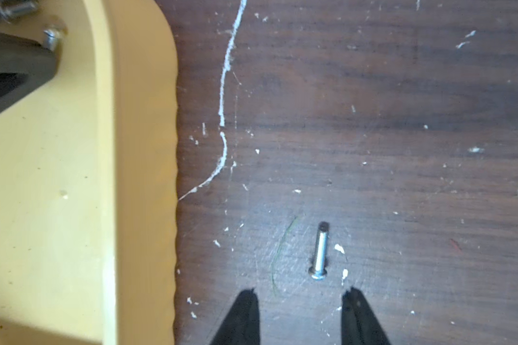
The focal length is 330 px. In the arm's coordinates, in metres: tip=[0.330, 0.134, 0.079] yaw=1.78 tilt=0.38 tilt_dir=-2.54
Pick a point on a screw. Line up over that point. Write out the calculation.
Screw: at (318, 272)
Where the gripper would land: (317, 217)
Gap right in the image ~ 0.000 m
Gap up in the image ~ -0.028 m
Image right, in the arm's axes = (cos(yaw), sin(yaw)) = (cos(1.78), sin(1.78)) = (-0.208, 0.978)
Image up, in the arm's axes = (-sin(yaw), cos(yaw)) = (-0.978, -0.208)
Move = gap right * image right + gap up * image up = 0.000 * (-0.208, 0.978) + (-0.028) * (-0.978, -0.208) = (0.027, 0.006) m
Target = tip + move = (0.330, 0.134) + (0.027, 0.006) = (0.357, 0.140) m
Distance to move = sqrt(0.027**2 + 0.006**2) = 0.028 m
Lined up already (within 0.02 m)? 0.028 >= 0.02, so no
